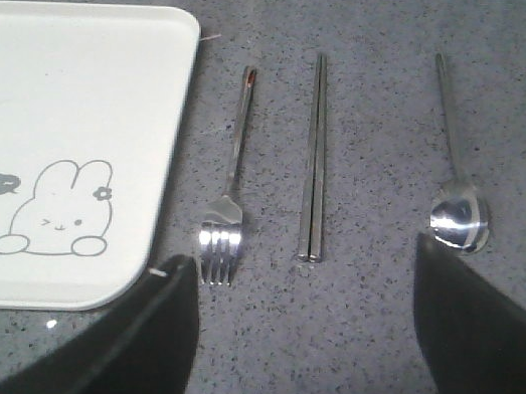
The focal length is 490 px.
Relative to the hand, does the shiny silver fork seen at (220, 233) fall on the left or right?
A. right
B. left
B. left
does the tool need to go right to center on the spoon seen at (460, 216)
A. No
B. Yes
B. Yes
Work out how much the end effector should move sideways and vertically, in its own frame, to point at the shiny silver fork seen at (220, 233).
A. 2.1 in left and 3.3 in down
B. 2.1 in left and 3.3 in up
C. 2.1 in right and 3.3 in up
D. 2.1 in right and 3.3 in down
A. 2.1 in left and 3.3 in down
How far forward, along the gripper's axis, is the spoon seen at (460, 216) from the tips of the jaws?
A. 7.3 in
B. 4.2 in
A. 7.3 in
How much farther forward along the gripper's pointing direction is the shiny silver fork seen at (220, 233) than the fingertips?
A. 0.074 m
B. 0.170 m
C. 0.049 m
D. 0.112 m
B. 0.170 m
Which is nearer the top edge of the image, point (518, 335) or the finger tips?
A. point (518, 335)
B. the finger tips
B. the finger tips
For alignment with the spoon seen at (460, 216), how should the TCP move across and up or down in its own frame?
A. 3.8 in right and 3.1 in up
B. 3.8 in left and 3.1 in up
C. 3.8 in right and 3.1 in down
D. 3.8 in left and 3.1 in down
C. 3.8 in right and 3.1 in down
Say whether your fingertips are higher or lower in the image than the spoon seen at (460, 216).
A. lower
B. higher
A. lower
